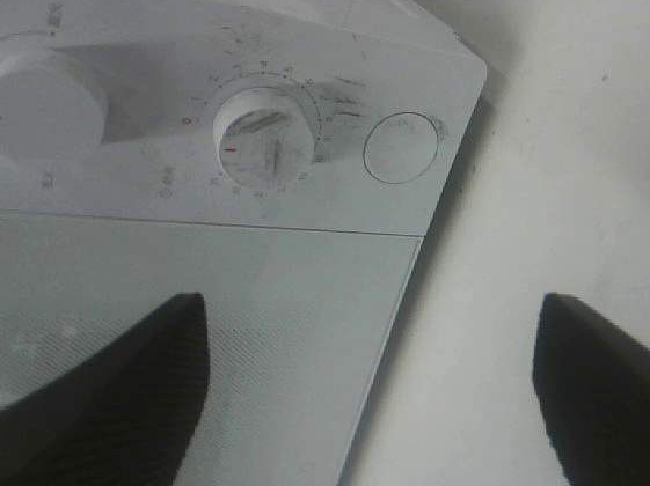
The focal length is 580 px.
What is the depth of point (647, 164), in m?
0.19
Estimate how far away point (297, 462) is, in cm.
34.5
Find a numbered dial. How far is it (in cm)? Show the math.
Location: (263, 138)
Opposite edges: (251, 90), (277, 187)
Apparent size = √((277 - 251)² + (187 - 90)²) = 100 px
Physical size ≈ 3.9 cm
Distance from the camera = focal length · physical size / apparent size = 580 · 3.9 / 100 = 22.6 cm
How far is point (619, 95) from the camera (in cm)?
20.6
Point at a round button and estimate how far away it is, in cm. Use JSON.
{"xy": [400, 151], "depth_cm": 25.7}
